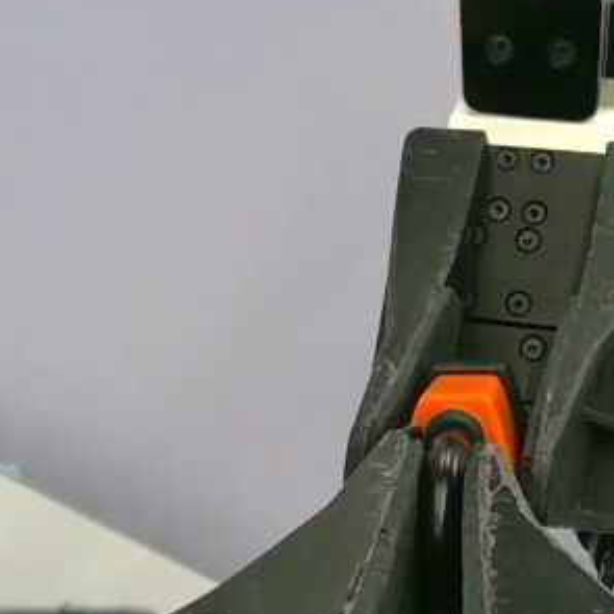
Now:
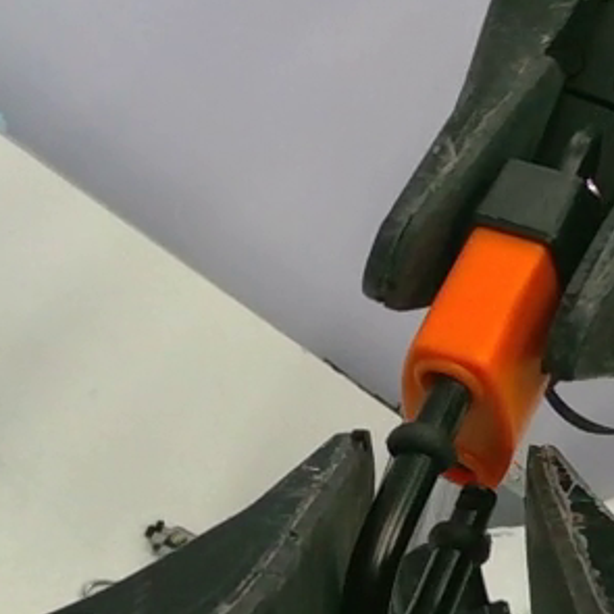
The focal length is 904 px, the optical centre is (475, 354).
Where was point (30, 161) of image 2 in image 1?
[41, 501]
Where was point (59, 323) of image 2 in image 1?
out of view
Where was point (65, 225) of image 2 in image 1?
[75, 554]
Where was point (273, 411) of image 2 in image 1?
out of view
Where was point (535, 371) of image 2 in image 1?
moved
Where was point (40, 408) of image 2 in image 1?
out of view
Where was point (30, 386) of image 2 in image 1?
out of view
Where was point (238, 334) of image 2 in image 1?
out of view
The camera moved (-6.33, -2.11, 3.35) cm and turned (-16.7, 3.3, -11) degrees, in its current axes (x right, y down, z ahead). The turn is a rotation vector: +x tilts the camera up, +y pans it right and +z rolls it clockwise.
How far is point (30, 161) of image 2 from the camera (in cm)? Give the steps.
Same point in image 1: (41, 501)
Lens distortion: small
Corrected for the turn = (41, 501) rotated by (16.7, -3.3, 11) degrees = (-24, 143)
Parallax in x = -24 - 30 = -54 px
Pixels from centre = -24 - 475 = -499 px
Depth = (focal length * move right - pixels from centre * move ahead) / parallax = (904 * (-6.33) - (-499) * 3.35) / (-54) = (-5722.32 - (-1671.65)) / (-54) = -4050.67 / (-54) = 75.0 cm
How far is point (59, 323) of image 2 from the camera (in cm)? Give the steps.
Same point in image 1: out of view, so can't triangulate
Depth by eye ~ 66.9 cm
